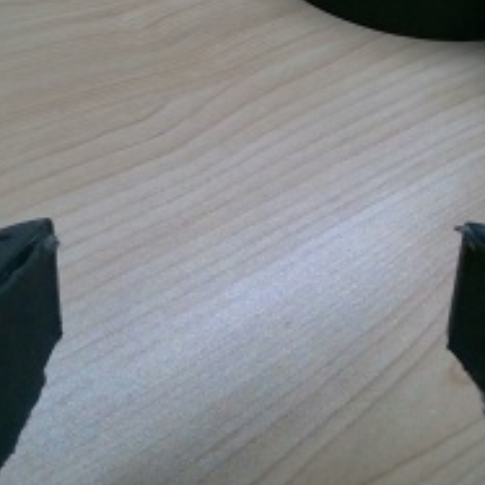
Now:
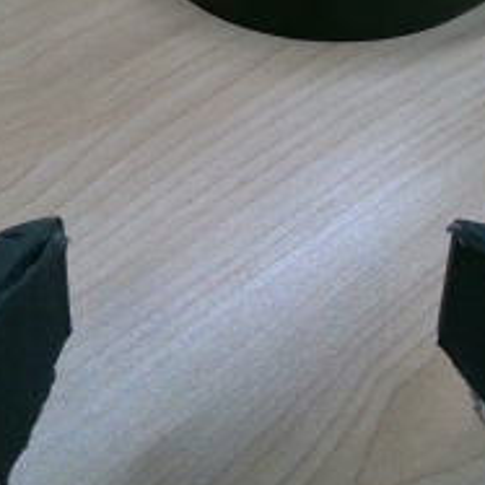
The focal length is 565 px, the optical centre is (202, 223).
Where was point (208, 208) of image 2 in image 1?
[315, 157]
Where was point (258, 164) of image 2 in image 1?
[356, 127]
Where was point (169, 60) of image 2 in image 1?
[275, 37]
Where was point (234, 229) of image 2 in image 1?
[338, 175]
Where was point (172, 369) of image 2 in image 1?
[289, 275]
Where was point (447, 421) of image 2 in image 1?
out of view
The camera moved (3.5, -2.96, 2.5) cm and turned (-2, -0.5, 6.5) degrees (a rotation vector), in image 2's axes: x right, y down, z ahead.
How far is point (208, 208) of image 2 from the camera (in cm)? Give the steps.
Match in image 1: (315, 157)
Lens distortion: small
Without the rotation = (315, 157) rotated by (2, 0.5, -6.5) degrees = (311, 124)
Parallax in x = 311 - 208 = 103 px
Pixels from centre = 311 - 202 = 109 px
Depth = (focal length · move right - pixels from centre · move ahead) / parallax = (565 · 3.5 - 109 · 2.5) / 103 = (1977.5 - 272.5) / 103 = 1705 / 103 = 16.6 cm
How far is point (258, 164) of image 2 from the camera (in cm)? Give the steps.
Match in image 1: (356, 127)
Lens distortion: small
Without the rotation = (356, 127) rotated by (2, 0.5, -6.5) degrees = (349, 89)
Parallax in x = 349 - 258 = 91 px
Pixels from centre = 349 - 202 = 147 px
Depth = (focal length · move right - pixels from centre · move ahead) / parallax = (565 · 3.5 - 147 · 2.5) / 91 = (1977.5 - 367.5) / 91 = 1610 / 91 = 17.7 cm
